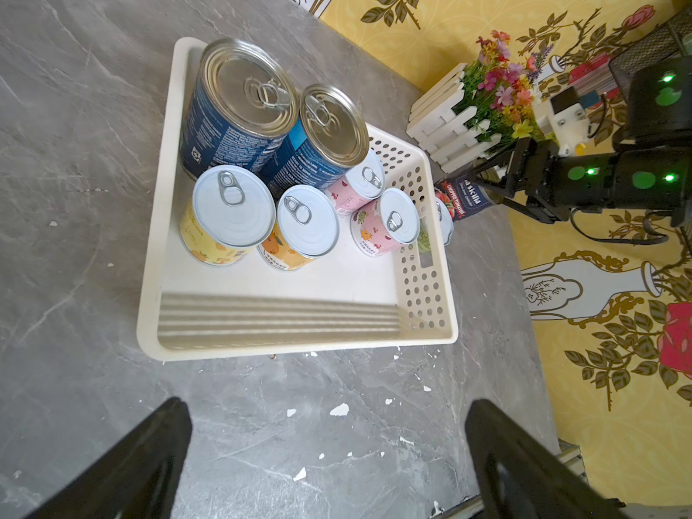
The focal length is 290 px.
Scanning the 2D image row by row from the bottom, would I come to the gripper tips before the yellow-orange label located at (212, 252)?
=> Yes.
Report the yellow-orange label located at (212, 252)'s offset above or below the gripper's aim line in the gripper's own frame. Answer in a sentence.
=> The gripper's vertical error to the yellow-orange label located at (212, 252), expressed in its own frame, is 3.5 cm down.
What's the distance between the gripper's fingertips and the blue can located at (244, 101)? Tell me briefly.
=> Around 22.8 cm to the blue can located at (244, 101).
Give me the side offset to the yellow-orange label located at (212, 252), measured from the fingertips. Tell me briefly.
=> Close to 10.1 cm to the left.
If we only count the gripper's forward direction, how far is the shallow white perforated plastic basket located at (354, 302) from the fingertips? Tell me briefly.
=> 25.6 cm.
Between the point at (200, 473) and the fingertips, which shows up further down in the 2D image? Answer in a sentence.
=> In the 2D image, the point at (200, 473) appears further down.
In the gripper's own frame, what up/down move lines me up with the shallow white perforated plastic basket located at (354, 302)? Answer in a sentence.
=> For the arm to point straight at the shallow white perforated plastic basket located at (354, 302), its up/down shift in gripper coordinates is 14.6 cm down.
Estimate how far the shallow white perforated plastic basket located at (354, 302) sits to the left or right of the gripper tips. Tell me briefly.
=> 4.2 cm to the right.
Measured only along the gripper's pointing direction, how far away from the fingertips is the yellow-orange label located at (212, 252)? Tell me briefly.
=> 17.5 cm forward.
